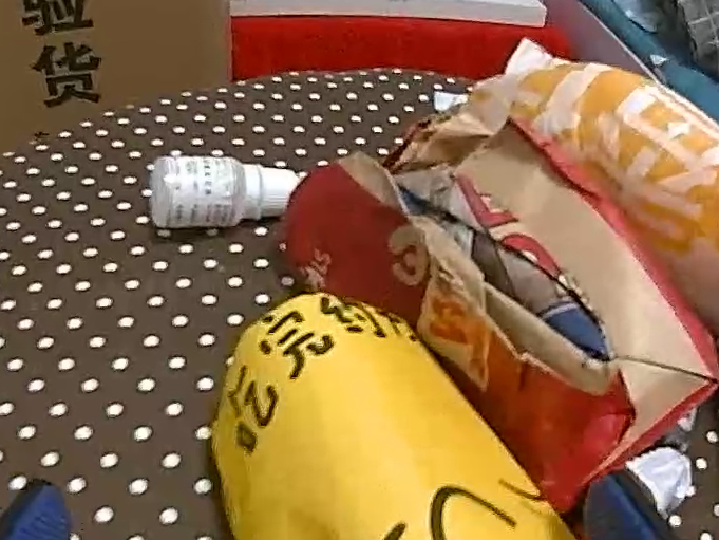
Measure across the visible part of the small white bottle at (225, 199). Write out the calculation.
Actual size ≈ 2.4 cm
Edge pixels: (225, 156), (225, 228)
Size in the image = 228 - 156 = 72 px
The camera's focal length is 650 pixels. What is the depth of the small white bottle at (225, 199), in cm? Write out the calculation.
Distance from the camera = focal length · actual size / size in the image = 650 · 2.4 / 72 = 21.7 cm
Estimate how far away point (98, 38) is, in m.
0.818
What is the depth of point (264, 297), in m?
0.206
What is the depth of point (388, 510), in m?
0.108
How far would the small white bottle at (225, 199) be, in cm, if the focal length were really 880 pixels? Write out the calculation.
Distance from the camera = focal length · actual size / size in the image = 880 · 2.4 / 72 = 29.3 cm
